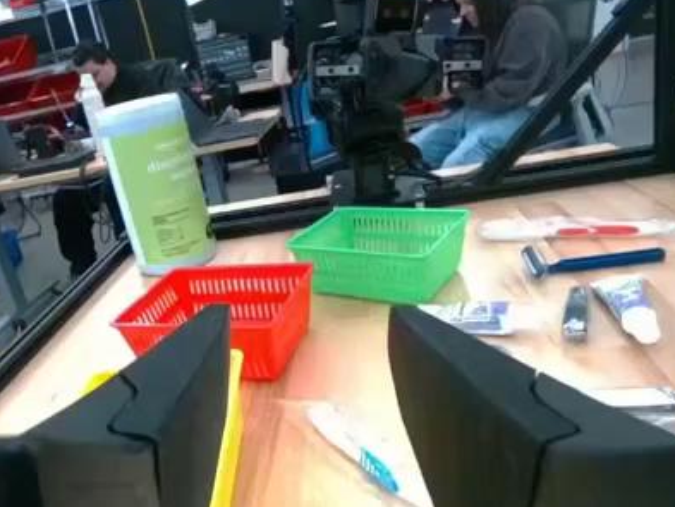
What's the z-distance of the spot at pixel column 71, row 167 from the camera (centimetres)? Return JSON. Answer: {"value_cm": 204.4}
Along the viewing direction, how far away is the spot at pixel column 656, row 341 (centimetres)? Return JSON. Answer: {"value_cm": 42.2}
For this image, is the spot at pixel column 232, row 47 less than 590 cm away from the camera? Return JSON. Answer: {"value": true}
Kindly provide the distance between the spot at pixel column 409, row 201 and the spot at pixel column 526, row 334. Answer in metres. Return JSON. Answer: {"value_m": 0.311}
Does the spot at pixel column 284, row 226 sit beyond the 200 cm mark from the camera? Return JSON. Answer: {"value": false}
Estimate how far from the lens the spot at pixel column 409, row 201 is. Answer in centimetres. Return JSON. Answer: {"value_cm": 73.2}
